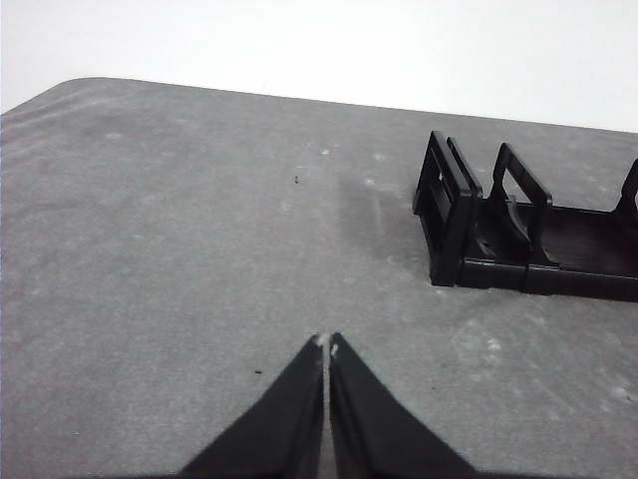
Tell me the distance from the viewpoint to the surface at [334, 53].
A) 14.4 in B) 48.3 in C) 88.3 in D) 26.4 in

D

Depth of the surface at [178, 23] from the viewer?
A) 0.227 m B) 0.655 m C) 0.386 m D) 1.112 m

B

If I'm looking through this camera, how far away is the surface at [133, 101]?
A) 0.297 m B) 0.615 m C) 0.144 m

B

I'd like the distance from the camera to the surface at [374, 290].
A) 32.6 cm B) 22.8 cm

A

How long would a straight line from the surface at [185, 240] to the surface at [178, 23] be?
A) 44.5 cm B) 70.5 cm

A

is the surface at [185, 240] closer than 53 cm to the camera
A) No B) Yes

B

